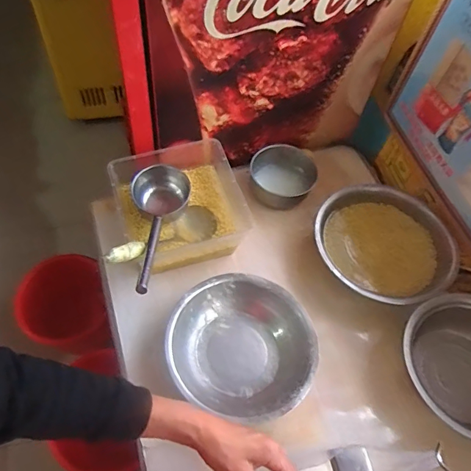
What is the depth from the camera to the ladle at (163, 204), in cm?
96.6
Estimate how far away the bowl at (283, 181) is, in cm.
115.7
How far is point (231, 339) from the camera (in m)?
0.88
